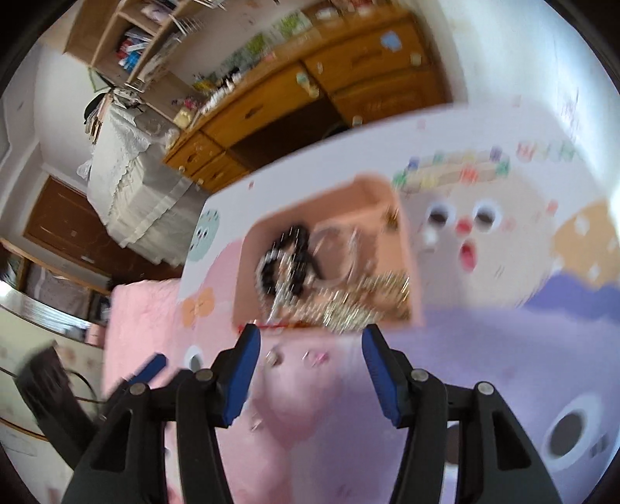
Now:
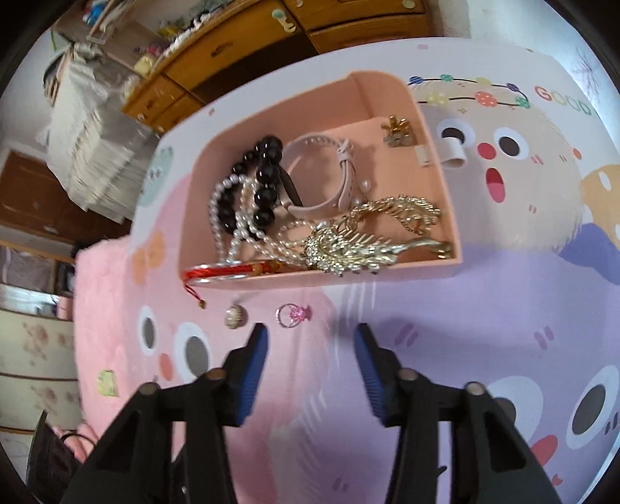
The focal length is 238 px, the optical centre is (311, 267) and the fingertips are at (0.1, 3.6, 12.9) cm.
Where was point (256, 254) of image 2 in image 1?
[290, 315]
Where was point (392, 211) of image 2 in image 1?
[382, 287]
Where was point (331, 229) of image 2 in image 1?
[342, 300]
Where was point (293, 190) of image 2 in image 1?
[318, 266]
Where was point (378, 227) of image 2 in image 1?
[374, 299]
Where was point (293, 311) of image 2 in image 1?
[315, 356]
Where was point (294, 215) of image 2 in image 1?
[318, 287]
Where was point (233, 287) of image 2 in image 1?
[272, 337]
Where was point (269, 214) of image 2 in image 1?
[299, 286]
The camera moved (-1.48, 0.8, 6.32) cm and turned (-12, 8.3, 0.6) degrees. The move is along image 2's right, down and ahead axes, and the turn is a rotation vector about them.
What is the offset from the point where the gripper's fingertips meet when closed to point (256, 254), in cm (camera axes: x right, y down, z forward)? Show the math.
Match in image 1: (290, 315)
Lens distortion: small
Corrected for the turn = (290, 315) rotated by (12, -8.3, -0.6) degrees = (255, 265)
Shift in y = 265 − 254 = 11 px
Pixels from centre = 265 − 267 = -2 px
Depth = (focal length × move down − pixels from centre × move ahead) ÷ shift = (238 × 0.8 − (-2) × 6.32) ÷ 11 = (190.4 − (-12.64)) ÷ 11 = 203.04 ÷ 11 = 18.5 cm
Right of the camera = (x − centre x) × depth ÷ focal length = (256 − 311) × 18.5 ÷ 238 = -4.3 cm
Down from the camera = (y − centre y) × depth ÷ focal length = (254 − 267) × 18.5 ÷ 238 = -1.0 cm
Offset = (right, down, depth) − fingertips = (-4.3, -1.0, 18.5) − (0.1, 3.6, 12.9) = (-4.4, -4.6, 5.6) cm
Between the fingers? no
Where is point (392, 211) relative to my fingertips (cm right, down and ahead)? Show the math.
Match in image 1: (382, 287)
Lens distortion: small
Corrected for the turn = (382, 287) rotated by (12, -8.3, -0.6) degrees = (346, 236)
Shift in x = 346 − 392 = -46 px
Pixels from centre = 346 − 311 = 35 px
Depth = (focal length × move right − pixels from centre × move ahead) ÷ shift = (238 × (-1.48) − 35 × 6.32) ÷ (-46) = (-352.24 − 221.2) ÷ (-46) = -573.44 ÷ (-46) = 12.5 cm
Right of the camera ≈ 4.6 cm
Down from the camera ≈ -3.1 cm
Offset = (right, down, depth) − fingertips = (4.6, -3.1, 12.5) − (0.1, 3.6, 12.9) = (4.5, -6.7, -0.4) cm
Between the fingers? no
